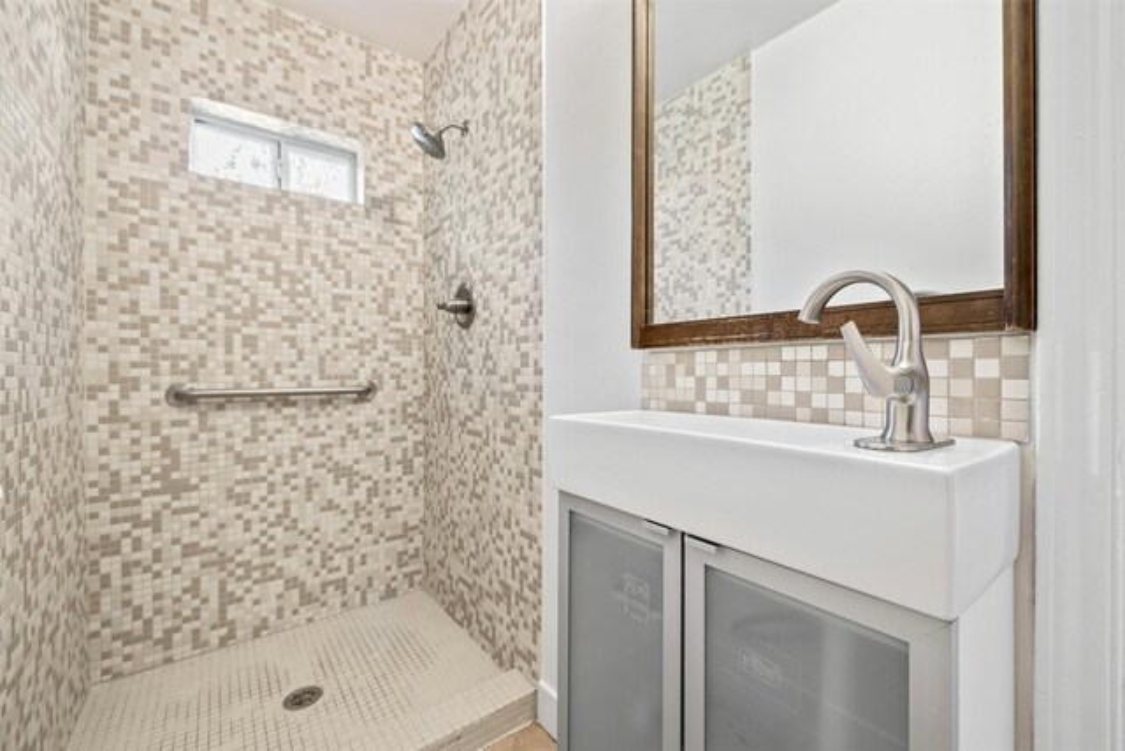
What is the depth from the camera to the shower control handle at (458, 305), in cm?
170.5
